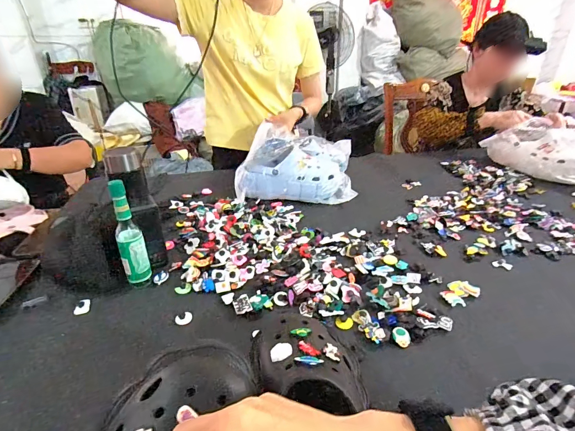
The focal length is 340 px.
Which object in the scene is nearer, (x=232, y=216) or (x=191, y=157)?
(x=232, y=216)

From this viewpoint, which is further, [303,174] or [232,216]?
[303,174]

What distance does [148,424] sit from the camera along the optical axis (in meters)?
0.260

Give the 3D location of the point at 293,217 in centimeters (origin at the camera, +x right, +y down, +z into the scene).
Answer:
(1.4, 0.6, 78.6)

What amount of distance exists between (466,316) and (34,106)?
1349 mm

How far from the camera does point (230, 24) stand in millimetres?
952

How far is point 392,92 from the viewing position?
1.673 meters

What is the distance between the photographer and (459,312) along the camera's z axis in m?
0.517

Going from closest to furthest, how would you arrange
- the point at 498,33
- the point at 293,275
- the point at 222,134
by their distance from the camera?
the point at 293,275 < the point at 222,134 < the point at 498,33

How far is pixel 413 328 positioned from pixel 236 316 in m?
0.260

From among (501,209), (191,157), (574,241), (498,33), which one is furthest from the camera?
(191,157)

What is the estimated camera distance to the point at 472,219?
76.9cm

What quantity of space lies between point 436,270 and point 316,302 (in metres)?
0.242

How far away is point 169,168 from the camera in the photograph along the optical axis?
2503 mm

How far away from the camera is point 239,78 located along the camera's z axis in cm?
99.6

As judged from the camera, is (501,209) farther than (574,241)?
Yes

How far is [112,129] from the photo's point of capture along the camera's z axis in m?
2.444

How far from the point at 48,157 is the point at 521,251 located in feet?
4.099

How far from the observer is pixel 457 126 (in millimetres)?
1158

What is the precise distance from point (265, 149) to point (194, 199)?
0.228 meters

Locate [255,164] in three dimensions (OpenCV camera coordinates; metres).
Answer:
(-0.082, -0.130, 0.858)

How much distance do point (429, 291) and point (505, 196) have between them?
1.625 ft

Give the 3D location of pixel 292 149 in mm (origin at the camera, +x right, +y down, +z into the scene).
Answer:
(14, -172, 872)
